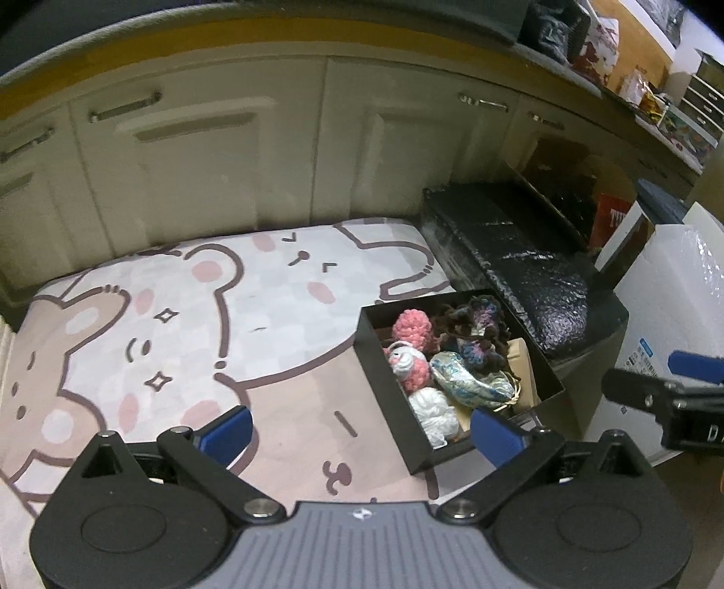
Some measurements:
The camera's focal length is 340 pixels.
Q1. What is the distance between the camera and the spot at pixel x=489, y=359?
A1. Around 34.4 centimeters.

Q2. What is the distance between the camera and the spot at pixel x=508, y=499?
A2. Around 6.4 centimeters.

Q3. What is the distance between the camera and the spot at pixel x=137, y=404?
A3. Around 32.3 centimeters.

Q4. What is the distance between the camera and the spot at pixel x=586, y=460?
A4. Around 7.6 centimeters.

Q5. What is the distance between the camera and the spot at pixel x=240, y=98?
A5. Around 33.9 centimeters.

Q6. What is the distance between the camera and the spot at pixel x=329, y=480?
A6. Around 31.3 centimeters.

